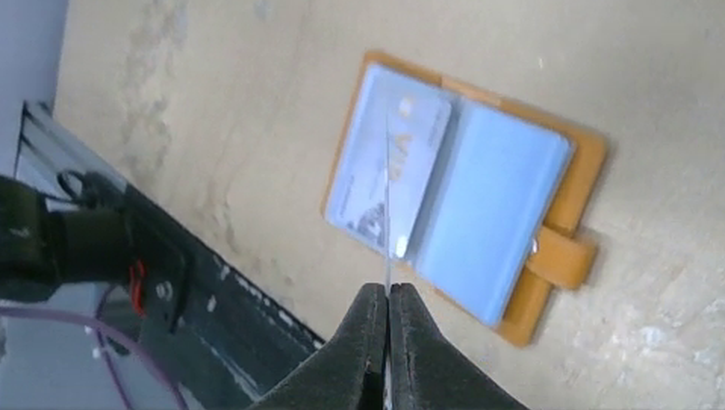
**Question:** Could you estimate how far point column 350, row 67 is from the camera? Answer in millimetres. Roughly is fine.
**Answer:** 396 mm.

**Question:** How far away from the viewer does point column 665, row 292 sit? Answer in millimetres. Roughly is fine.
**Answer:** Maybe 262 mm.

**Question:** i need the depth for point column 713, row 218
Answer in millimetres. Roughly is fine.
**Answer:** 249 mm, roughly.

